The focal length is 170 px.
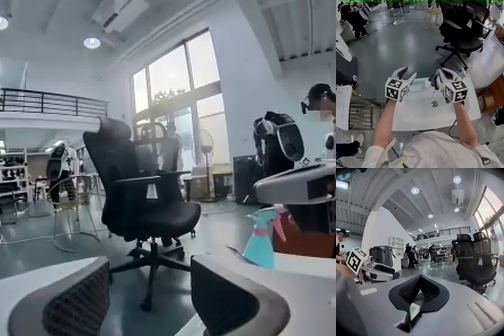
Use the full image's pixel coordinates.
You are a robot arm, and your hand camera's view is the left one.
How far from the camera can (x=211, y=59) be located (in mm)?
3983

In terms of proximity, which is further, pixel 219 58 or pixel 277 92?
pixel 219 58

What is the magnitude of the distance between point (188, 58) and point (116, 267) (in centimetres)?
514.1

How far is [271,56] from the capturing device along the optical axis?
239.5cm

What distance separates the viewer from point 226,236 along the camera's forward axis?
5.824 ft

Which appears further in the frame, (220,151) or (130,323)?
(220,151)

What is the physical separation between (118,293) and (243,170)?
279.8 centimetres

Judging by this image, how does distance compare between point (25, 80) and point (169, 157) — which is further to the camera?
point (25, 80)

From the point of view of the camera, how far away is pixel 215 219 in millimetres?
2388

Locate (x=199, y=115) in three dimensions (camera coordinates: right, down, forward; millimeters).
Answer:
(828, -1383, 4430)

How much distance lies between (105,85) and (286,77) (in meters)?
6.032

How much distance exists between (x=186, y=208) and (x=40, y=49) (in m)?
6.598

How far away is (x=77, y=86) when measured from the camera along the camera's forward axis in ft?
17.418

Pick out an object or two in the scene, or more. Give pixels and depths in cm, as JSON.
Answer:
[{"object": "spray bottle", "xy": [262, 238], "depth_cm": 35.0}]

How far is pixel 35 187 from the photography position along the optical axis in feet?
13.868

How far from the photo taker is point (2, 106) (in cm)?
344.8

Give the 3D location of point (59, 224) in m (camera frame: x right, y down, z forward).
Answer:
(-1.644, 0.871, 2.206)

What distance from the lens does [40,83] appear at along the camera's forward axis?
434.5 centimetres
